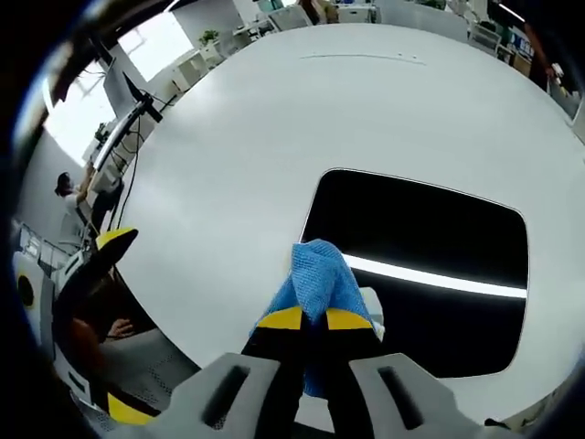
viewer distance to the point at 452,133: 17.3 cm
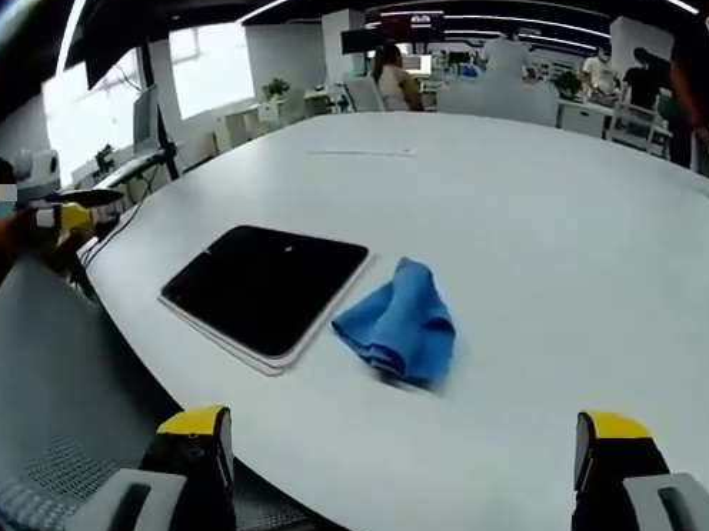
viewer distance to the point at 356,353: 21.9 cm
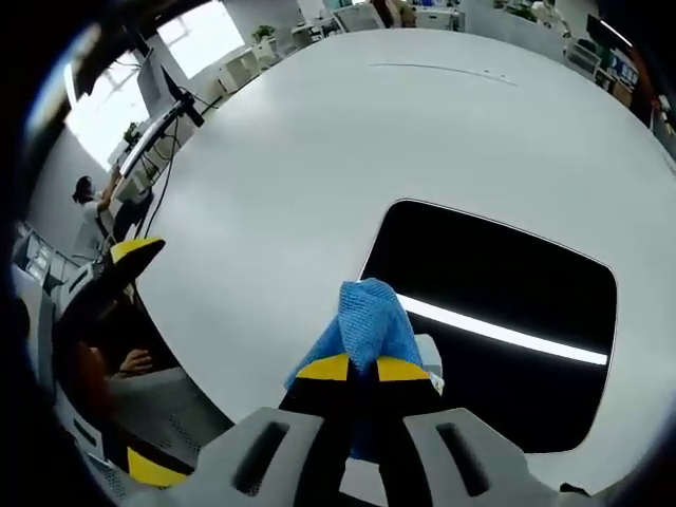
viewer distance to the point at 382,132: 22.8 cm
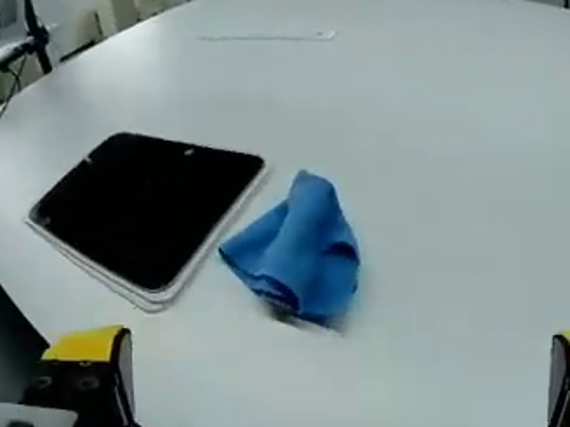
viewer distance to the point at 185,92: 49.6 cm
